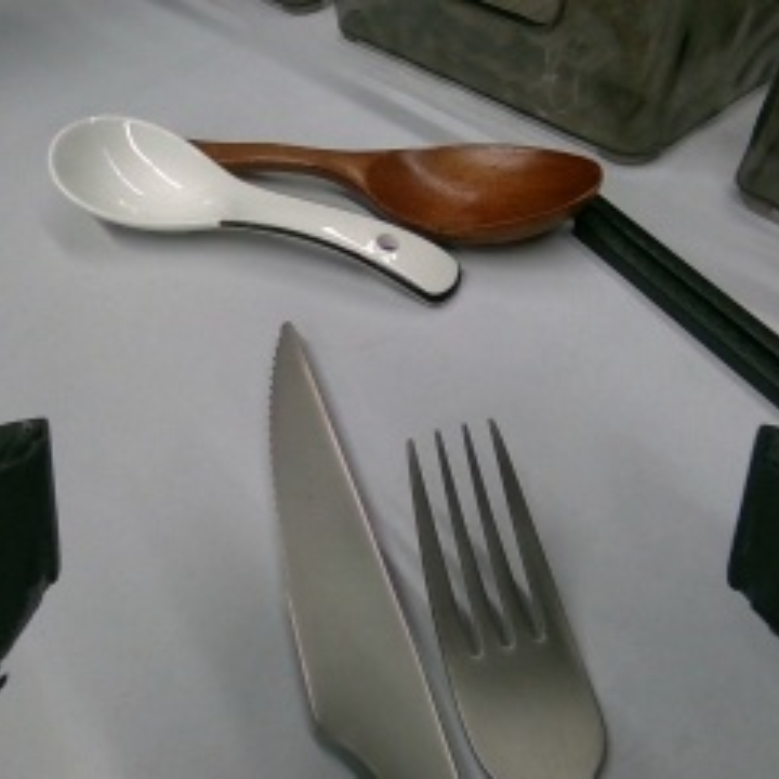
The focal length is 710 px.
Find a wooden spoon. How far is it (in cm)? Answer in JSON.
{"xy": [475, 193], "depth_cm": 19.1}
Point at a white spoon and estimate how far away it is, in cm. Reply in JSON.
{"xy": [128, 170], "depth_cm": 22.3}
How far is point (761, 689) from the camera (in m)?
0.12
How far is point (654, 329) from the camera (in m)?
0.17
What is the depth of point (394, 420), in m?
0.16
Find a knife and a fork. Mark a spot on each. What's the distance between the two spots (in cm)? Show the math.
Knife: pixel (361, 670), depth: about 12.6 cm
Fork: pixel (514, 667), depth: about 12.5 cm
Difference across the image: about 2.7 cm
Depth difference = 12.6 - 12.5 = 0.1 cm
Straight-line distance = sqrt(difference across the image^2 + depth difference^2) = sqrt(2.7^2 + 0.1^2) = 2.7 cm
